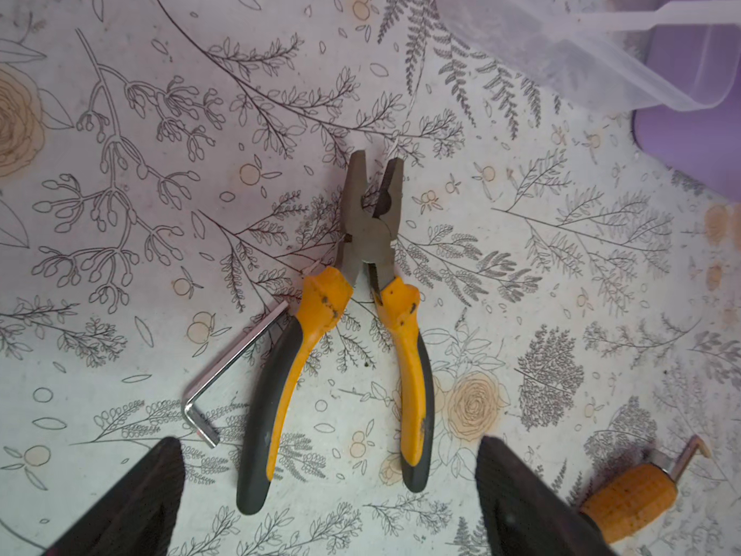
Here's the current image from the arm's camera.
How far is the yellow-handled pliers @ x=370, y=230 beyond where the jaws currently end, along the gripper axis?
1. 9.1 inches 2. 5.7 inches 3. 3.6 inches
3
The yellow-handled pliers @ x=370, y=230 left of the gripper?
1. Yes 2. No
2
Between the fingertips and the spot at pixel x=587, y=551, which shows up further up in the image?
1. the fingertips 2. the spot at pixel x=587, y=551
1
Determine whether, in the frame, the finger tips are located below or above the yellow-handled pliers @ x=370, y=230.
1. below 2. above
1
